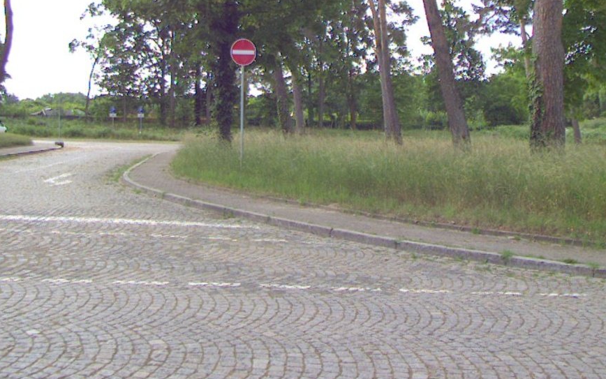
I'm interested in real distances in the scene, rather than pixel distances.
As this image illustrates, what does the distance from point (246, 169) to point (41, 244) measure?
24.6ft

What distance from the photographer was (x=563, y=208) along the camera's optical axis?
10.4 m

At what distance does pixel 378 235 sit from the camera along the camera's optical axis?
32.6 feet

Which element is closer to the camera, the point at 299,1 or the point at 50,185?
the point at 50,185

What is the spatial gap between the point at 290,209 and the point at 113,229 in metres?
3.34

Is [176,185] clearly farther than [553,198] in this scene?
Yes

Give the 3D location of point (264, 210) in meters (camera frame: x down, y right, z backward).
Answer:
(0.34, -0.67, -11.68)

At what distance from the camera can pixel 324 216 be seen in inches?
442

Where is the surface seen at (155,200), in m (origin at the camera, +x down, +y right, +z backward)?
(0.21, -2.91, -13.36)

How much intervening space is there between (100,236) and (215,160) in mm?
7911

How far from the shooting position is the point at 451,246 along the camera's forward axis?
9266 mm

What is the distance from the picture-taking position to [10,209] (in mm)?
11035

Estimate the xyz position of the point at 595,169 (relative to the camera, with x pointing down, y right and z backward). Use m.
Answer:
(-0.29, 4.20, -10.35)

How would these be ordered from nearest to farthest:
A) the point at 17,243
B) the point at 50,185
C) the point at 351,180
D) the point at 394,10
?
the point at 17,243 → the point at 351,180 → the point at 50,185 → the point at 394,10

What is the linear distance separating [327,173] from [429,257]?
4712 mm

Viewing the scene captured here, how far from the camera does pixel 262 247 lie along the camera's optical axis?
8824 millimetres

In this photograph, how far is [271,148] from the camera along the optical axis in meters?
15.2

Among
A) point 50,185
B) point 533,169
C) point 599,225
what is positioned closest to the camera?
point 599,225

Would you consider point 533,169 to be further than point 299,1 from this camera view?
No

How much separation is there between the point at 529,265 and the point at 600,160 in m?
2.85

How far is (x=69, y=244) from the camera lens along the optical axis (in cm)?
829

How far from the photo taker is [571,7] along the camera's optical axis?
20.7 meters

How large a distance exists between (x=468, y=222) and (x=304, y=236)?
98.9 inches
